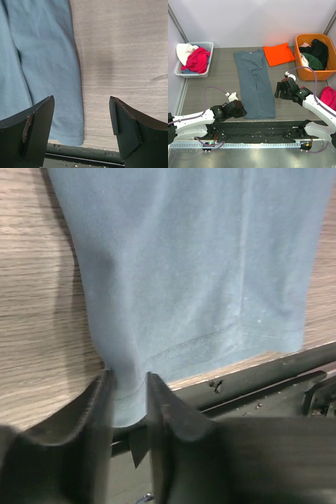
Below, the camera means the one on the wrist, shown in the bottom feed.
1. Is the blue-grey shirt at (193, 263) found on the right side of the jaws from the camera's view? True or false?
true
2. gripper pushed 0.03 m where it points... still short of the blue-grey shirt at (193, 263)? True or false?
true
